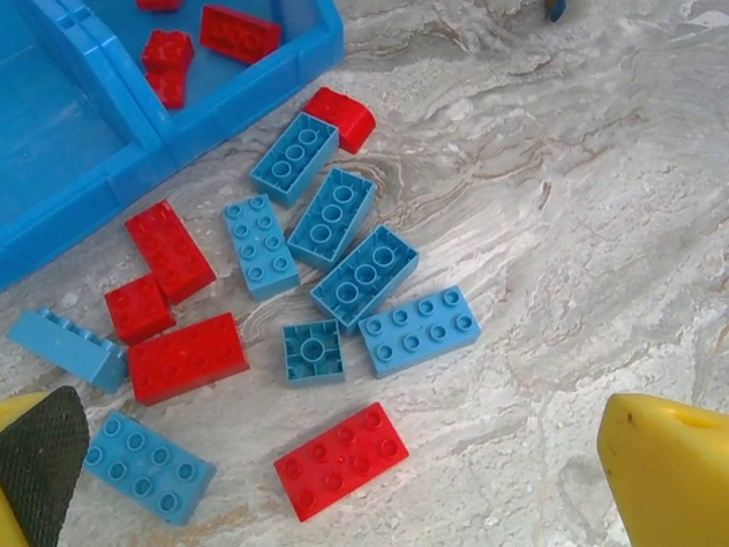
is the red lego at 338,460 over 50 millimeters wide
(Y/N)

N.

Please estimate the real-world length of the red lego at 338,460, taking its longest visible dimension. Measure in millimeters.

Approximately 63 millimeters.

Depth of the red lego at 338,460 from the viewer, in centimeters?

Approximately 27.0 centimeters.

